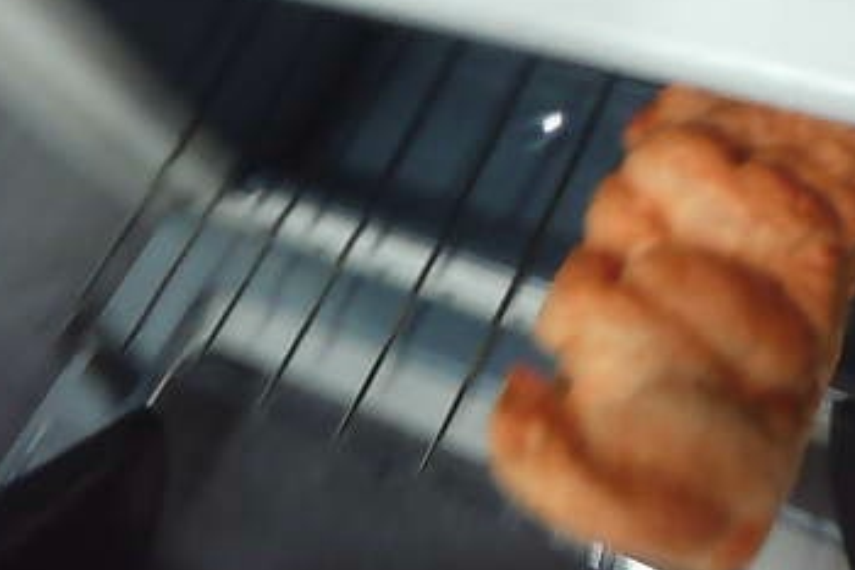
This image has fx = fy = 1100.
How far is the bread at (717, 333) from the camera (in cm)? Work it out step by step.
Actual span: about 5.3 cm
Endpoints: (558, 276), (829, 374)
Apparent span = sqrt((829 - 558)^2 + (374 - 276)^2) = 288 px
Depth = focal length * actual span / apparent span = 1100 * 5.3 / 288 = 20.2 cm
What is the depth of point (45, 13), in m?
0.268
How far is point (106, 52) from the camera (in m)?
0.287
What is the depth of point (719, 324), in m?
0.197
